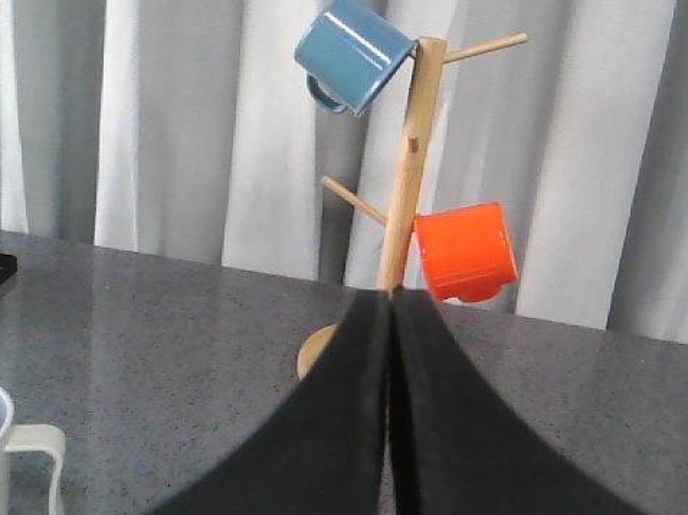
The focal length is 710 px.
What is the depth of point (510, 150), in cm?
71.7
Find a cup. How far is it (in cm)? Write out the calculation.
Location: (350, 51)
Edges: (308, 28), (383, 84)
Apparent span = sqrt((383 - 308)**2 + (84 - 28)**2) = 94 px
True span ~ 6.8 cm
Distance from the camera = focal length * true span / apparent span = 710 * 6.8 / 94 = 51.4 cm
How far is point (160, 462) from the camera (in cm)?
47.4
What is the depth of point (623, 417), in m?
0.601
